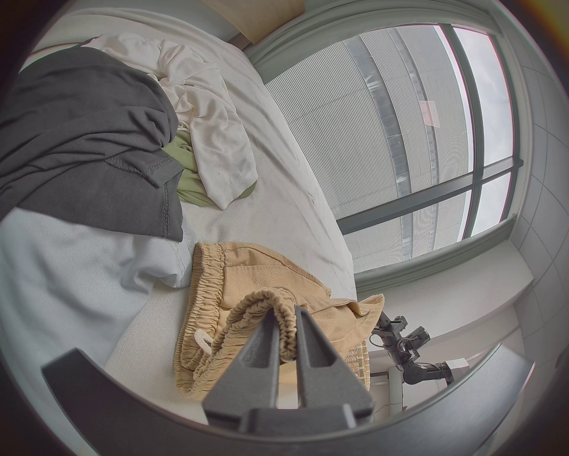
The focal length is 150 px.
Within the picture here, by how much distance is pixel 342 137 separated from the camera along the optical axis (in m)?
1.003

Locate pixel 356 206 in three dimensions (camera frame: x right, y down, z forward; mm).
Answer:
(689, -210, 1368)

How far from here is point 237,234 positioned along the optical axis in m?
0.228

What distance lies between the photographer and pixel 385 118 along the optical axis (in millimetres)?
844

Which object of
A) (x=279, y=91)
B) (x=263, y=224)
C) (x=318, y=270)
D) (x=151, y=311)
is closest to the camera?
(x=151, y=311)

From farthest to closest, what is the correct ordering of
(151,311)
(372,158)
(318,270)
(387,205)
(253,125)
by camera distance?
(387,205), (372,158), (318,270), (253,125), (151,311)

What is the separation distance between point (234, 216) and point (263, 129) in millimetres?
362

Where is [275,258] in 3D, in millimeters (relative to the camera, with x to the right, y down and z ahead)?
(-13, 50, 251)

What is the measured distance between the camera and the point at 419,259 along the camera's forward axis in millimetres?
1362

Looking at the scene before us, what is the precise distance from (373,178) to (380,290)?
1444mm

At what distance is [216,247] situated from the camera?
0.172 meters

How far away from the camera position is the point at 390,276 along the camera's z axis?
1.562 metres

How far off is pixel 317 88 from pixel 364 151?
578mm

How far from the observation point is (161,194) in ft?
0.373

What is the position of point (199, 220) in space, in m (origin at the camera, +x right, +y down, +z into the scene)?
(-0.105, -0.010, 0.178)

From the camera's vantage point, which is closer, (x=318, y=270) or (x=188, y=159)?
(x=188, y=159)

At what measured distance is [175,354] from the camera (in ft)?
0.326

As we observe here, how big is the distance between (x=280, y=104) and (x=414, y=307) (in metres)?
2.453

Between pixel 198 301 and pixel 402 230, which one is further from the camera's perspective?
pixel 402 230

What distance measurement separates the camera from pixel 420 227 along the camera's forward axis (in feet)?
4.261

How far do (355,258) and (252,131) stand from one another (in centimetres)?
173.4

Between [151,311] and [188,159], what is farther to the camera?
[188,159]

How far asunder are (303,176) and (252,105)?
38.5 cm
